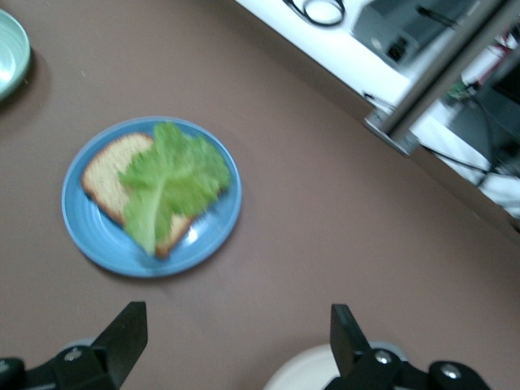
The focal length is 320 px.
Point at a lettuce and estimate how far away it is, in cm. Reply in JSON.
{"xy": [179, 176], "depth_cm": 34.7}
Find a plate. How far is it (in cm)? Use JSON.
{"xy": [98, 237], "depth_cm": 33.7}
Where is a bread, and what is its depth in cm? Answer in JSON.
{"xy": [101, 186], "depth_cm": 35.1}
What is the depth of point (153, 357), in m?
0.313
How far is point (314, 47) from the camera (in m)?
0.541
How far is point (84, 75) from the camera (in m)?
0.440
